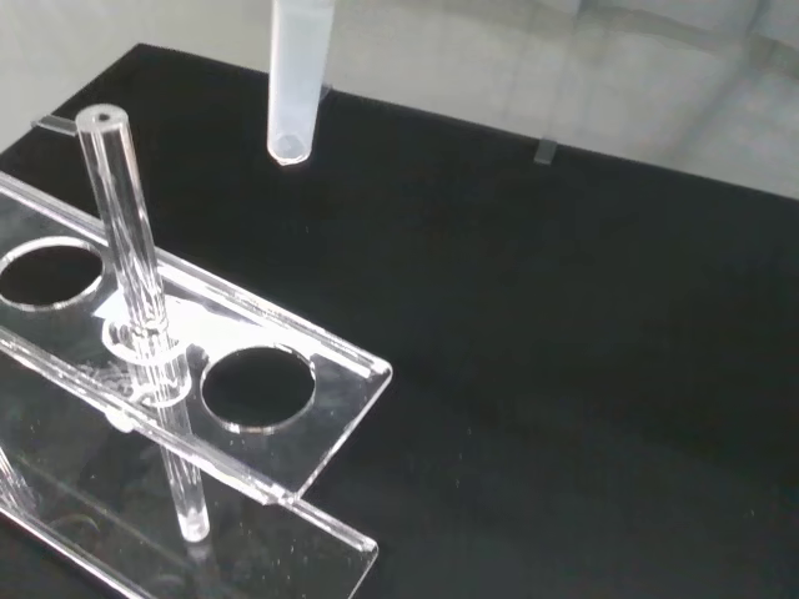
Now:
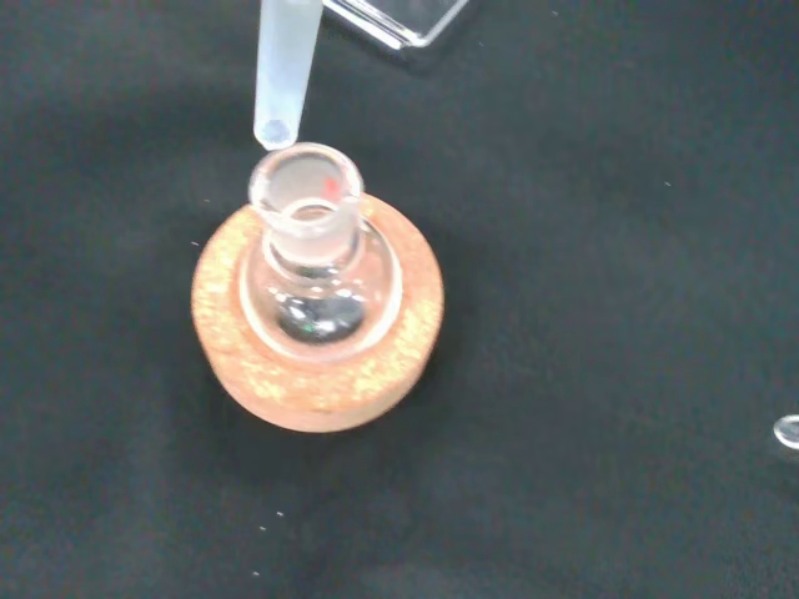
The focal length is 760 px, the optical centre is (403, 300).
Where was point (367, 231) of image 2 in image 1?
out of view
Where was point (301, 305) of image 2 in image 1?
out of view
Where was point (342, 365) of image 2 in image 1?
out of view
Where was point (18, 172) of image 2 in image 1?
out of view
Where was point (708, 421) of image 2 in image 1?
out of view
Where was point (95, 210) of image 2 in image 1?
out of view
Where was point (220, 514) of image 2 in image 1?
out of view
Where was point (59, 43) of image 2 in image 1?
out of view
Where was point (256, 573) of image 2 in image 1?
out of view
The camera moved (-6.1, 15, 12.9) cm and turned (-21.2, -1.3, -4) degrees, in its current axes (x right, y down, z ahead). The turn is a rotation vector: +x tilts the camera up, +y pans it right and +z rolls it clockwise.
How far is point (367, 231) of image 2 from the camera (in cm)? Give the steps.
Match in image 1: out of view, so can't triangulate
Depth: about 23.8 cm
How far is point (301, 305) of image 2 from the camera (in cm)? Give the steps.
Match in image 1: out of view, so can't triangulate
Depth: about 22.7 cm
